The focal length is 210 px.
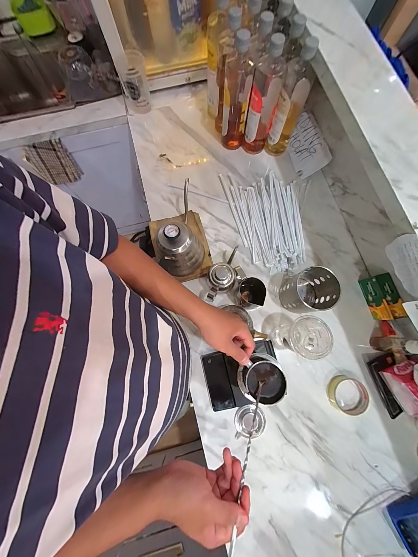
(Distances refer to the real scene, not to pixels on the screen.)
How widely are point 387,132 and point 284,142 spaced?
315 millimetres

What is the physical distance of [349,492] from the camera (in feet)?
1.550

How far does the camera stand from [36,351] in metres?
0.158

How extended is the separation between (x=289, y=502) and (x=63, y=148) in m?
1.262

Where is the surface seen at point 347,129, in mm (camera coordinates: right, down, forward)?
(280, -301, 421)

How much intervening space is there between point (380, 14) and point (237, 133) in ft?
3.733

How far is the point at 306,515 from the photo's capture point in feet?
1.534

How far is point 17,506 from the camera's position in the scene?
0.459 feet

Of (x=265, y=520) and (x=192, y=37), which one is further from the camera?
(x=192, y=37)

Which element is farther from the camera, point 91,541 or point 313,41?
point 313,41

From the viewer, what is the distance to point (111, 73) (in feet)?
2.347

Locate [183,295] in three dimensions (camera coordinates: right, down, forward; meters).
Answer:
(-0.045, 0.030, 0.362)

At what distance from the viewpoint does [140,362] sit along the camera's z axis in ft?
0.865

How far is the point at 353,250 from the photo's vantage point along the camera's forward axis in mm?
605

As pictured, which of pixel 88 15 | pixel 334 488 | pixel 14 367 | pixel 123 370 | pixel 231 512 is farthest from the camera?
pixel 88 15

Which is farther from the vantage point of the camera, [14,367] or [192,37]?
[192,37]

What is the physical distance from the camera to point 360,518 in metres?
0.463

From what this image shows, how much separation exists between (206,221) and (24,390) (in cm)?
56.7

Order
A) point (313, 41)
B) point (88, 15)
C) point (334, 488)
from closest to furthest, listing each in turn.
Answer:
point (313, 41), point (334, 488), point (88, 15)

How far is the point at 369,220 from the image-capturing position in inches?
21.79

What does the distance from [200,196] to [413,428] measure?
80.4 centimetres

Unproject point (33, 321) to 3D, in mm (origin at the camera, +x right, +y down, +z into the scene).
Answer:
(-132, 32, 157)

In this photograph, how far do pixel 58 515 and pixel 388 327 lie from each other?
70.2 centimetres
